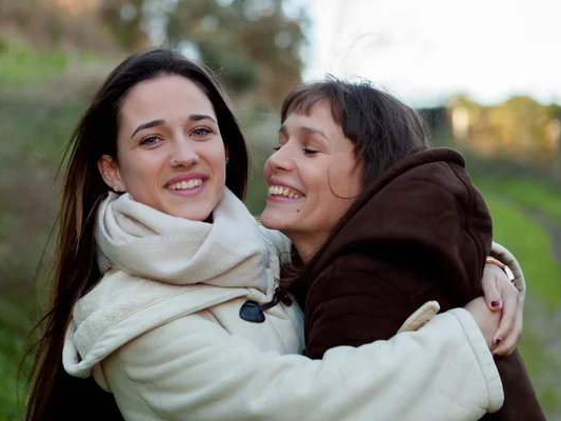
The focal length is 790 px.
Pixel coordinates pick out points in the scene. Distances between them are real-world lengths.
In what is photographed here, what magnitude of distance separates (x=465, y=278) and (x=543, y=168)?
20.5 m

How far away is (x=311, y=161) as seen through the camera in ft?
8.61

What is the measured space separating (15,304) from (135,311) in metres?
4.11

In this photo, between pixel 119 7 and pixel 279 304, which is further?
pixel 119 7

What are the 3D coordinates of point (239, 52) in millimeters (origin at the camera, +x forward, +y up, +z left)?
(21500, 4335, 1124)

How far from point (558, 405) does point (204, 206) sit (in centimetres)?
498

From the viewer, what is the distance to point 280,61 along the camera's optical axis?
25.7 m

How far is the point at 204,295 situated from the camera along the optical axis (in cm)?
239

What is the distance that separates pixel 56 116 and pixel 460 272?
783 centimetres

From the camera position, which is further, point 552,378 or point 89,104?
point 552,378

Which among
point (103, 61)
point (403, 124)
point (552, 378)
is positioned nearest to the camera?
point (403, 124)

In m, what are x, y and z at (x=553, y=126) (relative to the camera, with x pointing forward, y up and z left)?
(23.78, 2.52, -8.20)

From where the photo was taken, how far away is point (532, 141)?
24321 millimetres

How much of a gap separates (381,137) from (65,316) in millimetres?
1245

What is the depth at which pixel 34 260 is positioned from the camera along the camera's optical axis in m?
6.46

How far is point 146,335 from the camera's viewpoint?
7.46ft

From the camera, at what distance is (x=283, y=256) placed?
2969mm

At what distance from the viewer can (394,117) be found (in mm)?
2683

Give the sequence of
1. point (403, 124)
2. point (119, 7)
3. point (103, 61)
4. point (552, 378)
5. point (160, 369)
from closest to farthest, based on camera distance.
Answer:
point (160, 369)
point (403, 124)
point (552, 378)
point (103, 61)
point (119, 7)

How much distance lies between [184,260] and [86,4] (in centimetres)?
1975

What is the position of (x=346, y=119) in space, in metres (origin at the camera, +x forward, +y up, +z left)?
(2.63, 0.30, -0.22)

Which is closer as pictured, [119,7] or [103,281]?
[103,281]

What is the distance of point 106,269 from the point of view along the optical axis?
8.36 feet
